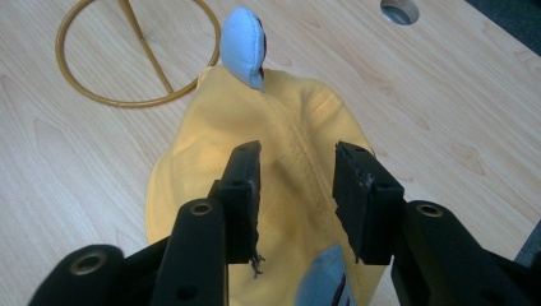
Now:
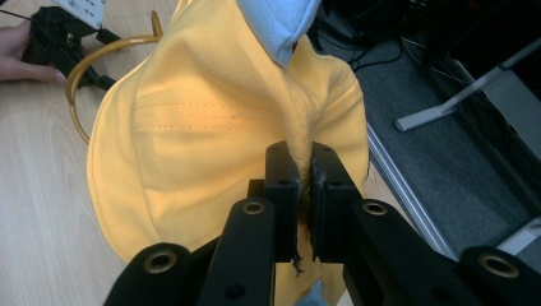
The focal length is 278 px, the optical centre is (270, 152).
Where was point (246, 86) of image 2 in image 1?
moved
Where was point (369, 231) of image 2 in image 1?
on the gripper
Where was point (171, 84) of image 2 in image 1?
moved
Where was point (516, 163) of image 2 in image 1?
out of view
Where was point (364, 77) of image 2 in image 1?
out of view
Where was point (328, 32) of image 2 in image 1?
out of view
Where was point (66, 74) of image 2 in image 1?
out of view
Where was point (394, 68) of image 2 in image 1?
out of view
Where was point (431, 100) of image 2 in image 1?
out of view
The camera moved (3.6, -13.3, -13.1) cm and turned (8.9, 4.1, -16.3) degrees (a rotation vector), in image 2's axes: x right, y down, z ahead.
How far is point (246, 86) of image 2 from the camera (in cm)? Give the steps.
Match in image 1: it moved, so can't triangulate
Estimated depth ≈ 10.7 cm
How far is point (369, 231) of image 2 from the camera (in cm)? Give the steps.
Match in image 1: it moves with the camera, so can't triangulate
Estimated depth ≈ 6.3 cm
